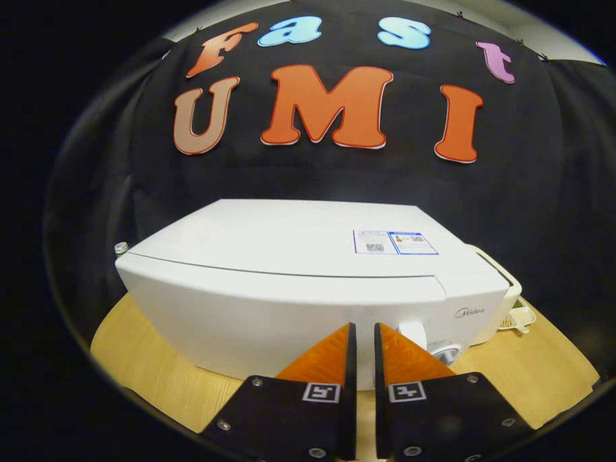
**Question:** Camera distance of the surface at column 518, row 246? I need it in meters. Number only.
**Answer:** 0.560

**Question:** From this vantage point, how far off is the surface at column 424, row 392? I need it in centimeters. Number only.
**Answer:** 5.1

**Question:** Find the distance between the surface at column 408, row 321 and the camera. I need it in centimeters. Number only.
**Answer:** 14.3

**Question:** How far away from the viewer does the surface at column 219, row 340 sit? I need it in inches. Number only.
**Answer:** 7.4

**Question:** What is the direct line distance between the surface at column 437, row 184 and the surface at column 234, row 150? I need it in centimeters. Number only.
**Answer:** 62.4

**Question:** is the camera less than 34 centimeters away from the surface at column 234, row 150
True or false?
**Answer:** False.

